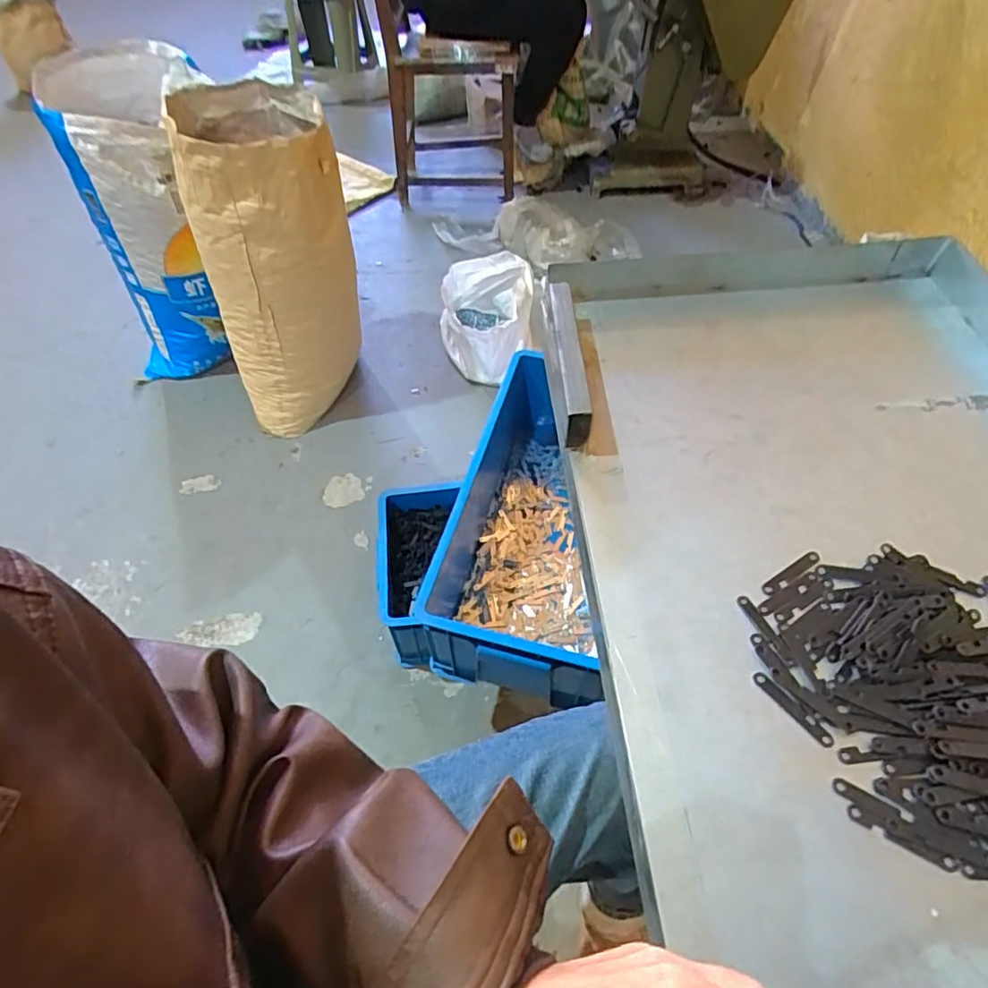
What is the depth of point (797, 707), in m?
0.35
